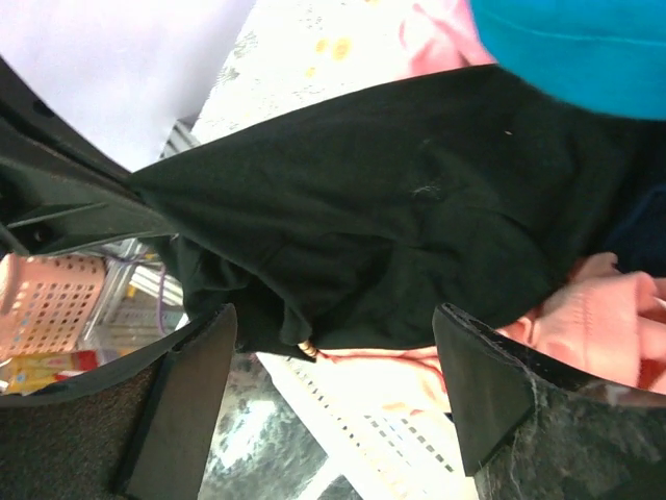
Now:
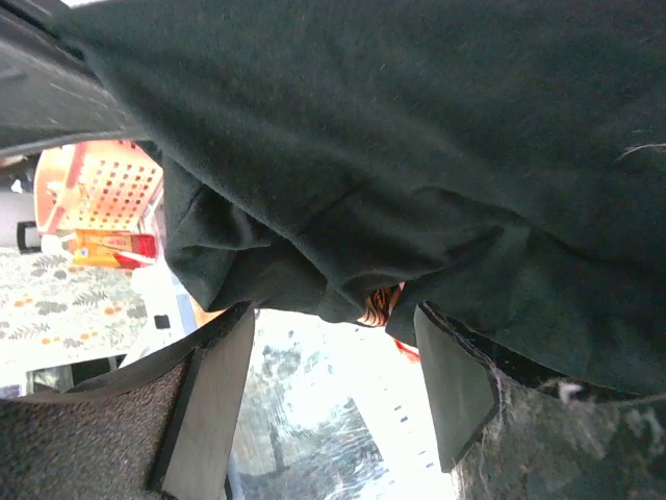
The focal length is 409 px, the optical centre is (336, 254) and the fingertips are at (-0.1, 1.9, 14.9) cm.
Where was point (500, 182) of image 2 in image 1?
[366, 222]
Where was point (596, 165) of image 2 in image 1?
[405, 201]
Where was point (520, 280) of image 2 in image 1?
[400, 278]
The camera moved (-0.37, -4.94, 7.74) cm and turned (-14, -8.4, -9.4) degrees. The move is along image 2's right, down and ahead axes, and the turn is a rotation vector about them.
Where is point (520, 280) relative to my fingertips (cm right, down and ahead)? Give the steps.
Match in image 1: (400, 278)
Lens distortion: small
With the camera's turn undone = (400, 278) rotated by (14, 8.4, 9.4) degrees = (468, 192)
Disparity in y = 192 - 280 = -88 px
Pixels from centre = 192 - 254 = -62 px
Depth = (focal length * move down - pixels from centre * move ahead) / disparity = (409 * (-4.94) - (-62) * 7.74) / (-88) = (-2020.46 - (-479.88)) / (-88) = -1540.58 / (-88) = 17.5 cm
Right of the camera = (x - centre x) * depth / focal length = (520 - 336) * 17.5 / 409 = 7.9 cm
Down from the camera = (y - centre y) * depth / focal length = (280 - 254) * 17.5 / 409 = 1.1 cm
From the fingertips = (right, down, depth) - fingertips = (7.9, 1.1, 17.5) - (-0.1, 1.9, 14.9) = (8.0, -0.8, 2.6) cm
Would closing now pinch that exact spot? no
